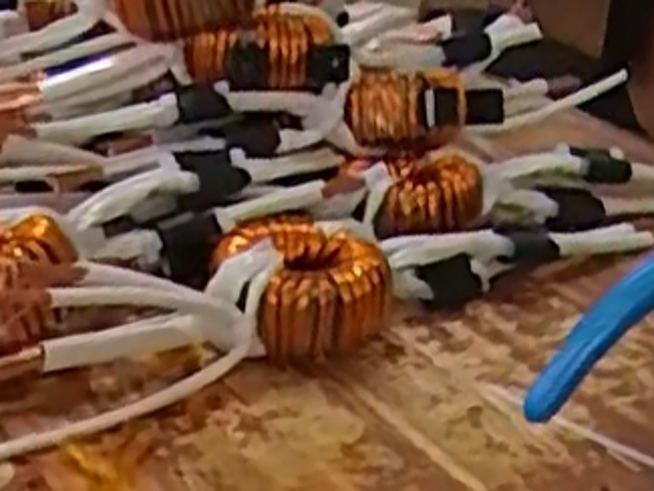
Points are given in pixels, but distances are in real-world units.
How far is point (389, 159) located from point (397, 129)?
1.7 cm

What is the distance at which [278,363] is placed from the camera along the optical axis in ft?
1.772

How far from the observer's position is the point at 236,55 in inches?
25.16

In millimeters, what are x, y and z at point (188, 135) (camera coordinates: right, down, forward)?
(-69, -54, 603)

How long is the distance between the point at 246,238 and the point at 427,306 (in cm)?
10.4

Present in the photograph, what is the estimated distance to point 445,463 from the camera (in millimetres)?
490

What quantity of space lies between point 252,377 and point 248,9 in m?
0.215

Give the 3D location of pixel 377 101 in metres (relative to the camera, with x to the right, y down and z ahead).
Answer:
(0.027, -0.078, 0.658)

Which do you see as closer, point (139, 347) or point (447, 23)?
point (139, 347)

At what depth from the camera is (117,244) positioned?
556 mm

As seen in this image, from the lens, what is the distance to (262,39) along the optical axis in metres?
0.637

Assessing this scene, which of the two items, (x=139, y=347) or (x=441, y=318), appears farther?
(x=441, y=318)

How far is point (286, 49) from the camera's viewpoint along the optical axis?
645 mm

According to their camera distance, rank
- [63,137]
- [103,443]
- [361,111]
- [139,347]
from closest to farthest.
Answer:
[103,443] → [139,347] → [63,137] → [361,111]

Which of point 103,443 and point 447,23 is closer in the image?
point 103,443

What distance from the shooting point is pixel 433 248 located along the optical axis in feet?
1.983

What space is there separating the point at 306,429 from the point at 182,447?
5.2cm

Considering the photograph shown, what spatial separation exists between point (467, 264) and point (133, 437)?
209 mm

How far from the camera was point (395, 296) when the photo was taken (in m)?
0.604

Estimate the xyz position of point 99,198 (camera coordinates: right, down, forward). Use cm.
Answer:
(-10.5, -2.2, 56.3)

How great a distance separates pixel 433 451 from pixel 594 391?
96 mm

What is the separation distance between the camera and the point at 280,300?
52.5 cm

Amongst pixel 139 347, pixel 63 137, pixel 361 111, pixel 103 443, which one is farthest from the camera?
pixel 361 111
